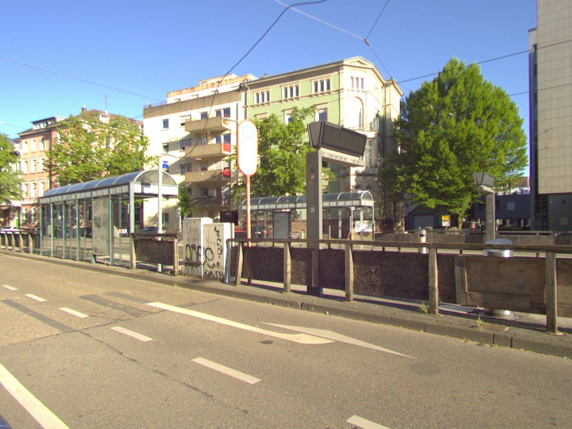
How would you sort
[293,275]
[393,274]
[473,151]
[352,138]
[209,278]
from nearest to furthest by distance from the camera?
[393,274]
[293,275]
[352,138]
[209,278]
[473,151]

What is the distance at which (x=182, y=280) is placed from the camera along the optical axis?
9250mm

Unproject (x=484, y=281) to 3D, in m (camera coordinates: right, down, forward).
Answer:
(2.65, 0.87, 5.08)

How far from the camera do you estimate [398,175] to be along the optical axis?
31.1 metres

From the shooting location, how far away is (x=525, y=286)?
188 inches

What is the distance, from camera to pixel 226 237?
8775 millimetres

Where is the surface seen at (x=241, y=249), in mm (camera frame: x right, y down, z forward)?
(-963, 734, 8345)

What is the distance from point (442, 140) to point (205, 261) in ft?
85.7

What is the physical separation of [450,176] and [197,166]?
2719 cm

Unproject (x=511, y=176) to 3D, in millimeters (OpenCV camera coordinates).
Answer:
(18969, -3082, 32151)

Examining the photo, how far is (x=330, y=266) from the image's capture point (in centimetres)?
675

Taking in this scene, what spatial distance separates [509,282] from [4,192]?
64981 millimetres

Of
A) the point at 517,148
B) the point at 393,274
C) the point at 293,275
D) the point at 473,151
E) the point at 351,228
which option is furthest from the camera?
the point at 517,148

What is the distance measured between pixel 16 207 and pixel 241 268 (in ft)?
224

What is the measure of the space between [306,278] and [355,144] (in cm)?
295

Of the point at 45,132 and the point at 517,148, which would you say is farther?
the point at 45,132

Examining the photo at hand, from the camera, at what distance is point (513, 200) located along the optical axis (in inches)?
2512

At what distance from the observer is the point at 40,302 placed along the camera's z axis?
24.2ft

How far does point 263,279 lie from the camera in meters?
7.88

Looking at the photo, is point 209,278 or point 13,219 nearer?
point 209,278

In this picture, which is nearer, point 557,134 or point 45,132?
point 557,134

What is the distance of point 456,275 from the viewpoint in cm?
536

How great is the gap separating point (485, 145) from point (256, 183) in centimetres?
2132
